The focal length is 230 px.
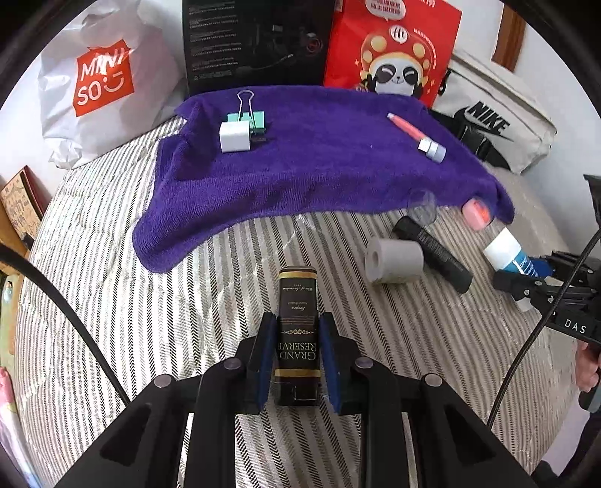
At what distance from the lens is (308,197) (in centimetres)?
15.8

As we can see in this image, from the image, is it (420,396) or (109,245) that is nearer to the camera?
(420,396)

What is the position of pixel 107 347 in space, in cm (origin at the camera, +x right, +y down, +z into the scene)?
(-12.7, 5.8, 10.8)

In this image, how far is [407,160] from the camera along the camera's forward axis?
0.743ft

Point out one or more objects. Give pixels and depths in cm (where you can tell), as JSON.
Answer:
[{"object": "clear cap", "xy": [423, 207]}, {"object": "red panda bag", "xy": [394, 49]}, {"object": "black tube", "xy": [432, 252], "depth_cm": 15.5}, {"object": "grey cap", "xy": [436, 152], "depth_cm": 22.4}, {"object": "white Miniso bag", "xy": [101, 83]}, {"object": "white charger plug", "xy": [235, 136], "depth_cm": 18.6}]

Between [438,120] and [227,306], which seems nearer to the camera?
[227,306]

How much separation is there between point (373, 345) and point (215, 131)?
255 mm

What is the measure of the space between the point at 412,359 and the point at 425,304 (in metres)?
0.042

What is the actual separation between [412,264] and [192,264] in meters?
0.144

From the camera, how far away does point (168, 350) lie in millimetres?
115

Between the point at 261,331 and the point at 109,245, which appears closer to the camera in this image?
the point at 261,331

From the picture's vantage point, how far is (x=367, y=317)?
137mm

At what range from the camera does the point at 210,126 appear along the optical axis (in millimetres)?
214

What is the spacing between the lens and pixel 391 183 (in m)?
0.157

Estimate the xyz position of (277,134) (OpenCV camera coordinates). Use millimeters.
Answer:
(-21, -140, 227)

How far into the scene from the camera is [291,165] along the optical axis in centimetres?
19.8

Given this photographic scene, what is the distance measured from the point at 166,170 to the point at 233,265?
96 mm

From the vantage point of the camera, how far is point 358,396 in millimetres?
67
